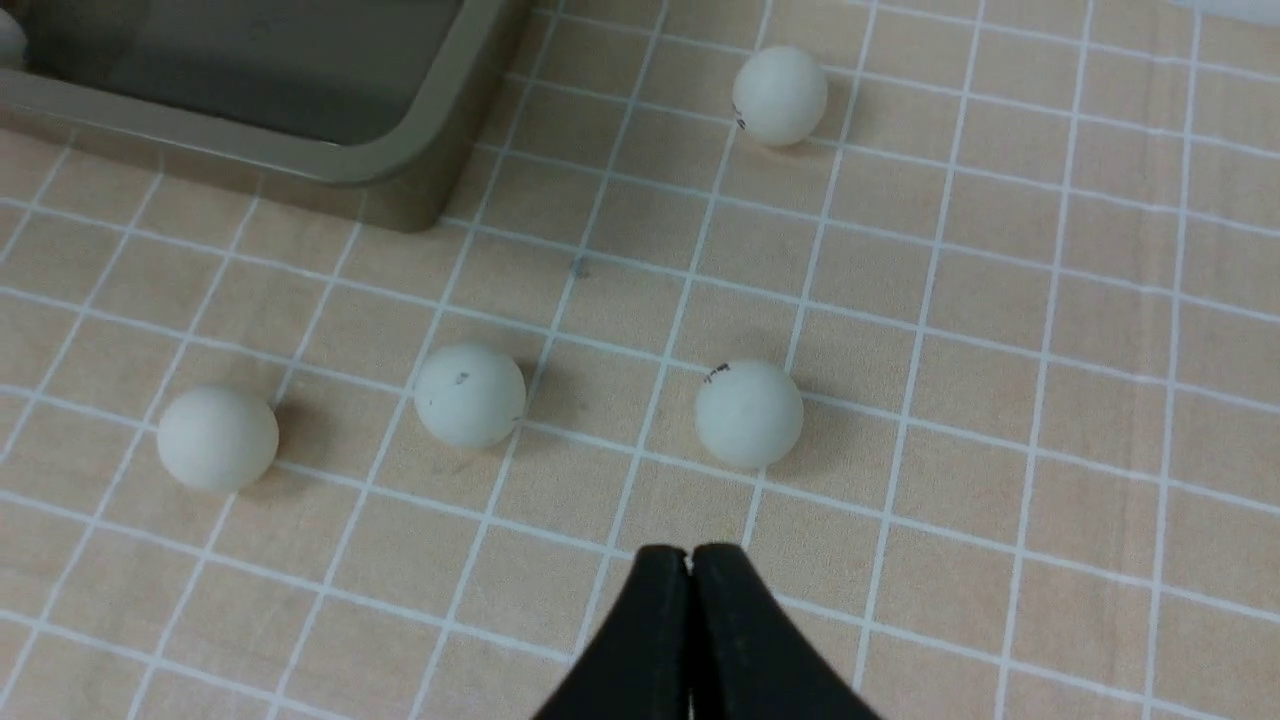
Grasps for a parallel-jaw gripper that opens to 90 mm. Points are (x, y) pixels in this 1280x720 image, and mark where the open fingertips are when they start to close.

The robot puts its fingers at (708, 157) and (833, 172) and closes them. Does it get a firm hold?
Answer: No

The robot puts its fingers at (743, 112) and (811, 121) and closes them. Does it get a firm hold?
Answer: No

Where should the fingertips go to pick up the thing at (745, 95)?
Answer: [[709, 108], [846, 125]]

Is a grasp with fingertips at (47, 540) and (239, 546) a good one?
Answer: No

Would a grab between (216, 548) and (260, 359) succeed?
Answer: Yes

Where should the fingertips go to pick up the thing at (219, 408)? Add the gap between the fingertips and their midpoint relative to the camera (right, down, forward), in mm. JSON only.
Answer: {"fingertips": [[182, 516], [290, 387]], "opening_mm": 60, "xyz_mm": [-158, 28, 342]}

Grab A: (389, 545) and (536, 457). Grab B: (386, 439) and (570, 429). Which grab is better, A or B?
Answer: B

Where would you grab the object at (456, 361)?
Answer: [[407, 451], [548, 369]]

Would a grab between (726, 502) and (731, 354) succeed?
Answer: Yes

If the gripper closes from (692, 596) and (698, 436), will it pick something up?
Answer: No

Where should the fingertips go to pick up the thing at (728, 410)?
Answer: [[668, 411], [826, 443]]

